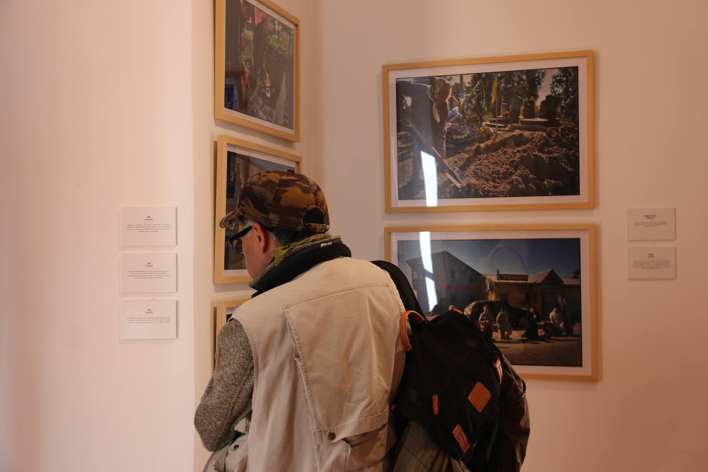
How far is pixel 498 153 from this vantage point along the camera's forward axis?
9.20 ft

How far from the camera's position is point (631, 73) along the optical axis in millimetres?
2672

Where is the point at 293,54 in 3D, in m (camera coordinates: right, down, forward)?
(-0.32, -0.96, 2.85)

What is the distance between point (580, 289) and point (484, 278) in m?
0.47

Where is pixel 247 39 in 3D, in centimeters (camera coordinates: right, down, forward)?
(-49, -90, 246)

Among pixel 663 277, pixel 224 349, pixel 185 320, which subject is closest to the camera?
pixel 224 349

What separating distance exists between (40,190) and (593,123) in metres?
2.57

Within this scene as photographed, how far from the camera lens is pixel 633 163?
8.74ft

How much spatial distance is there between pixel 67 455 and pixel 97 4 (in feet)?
6.13

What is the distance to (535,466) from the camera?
107 inches

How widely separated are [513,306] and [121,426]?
1903 mm

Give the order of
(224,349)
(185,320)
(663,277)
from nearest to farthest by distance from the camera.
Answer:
(224,349) → (185,320) → (663,277)

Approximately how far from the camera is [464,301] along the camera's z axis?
110 inches

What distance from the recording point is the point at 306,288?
1343 millimetres

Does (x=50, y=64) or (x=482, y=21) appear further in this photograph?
(x=482, y=21)

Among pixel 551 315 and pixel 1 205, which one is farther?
pixel 551 315

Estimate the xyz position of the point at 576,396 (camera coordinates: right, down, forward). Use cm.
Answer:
(112, 80, 270)

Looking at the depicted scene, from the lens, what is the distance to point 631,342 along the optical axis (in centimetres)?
265

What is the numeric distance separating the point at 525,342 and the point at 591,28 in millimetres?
1625

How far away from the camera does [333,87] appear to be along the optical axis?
120 inches

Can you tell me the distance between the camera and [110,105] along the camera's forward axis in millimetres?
2234

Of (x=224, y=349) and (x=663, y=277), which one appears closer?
(x=224, y=349)

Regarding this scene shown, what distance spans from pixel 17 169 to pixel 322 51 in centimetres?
165
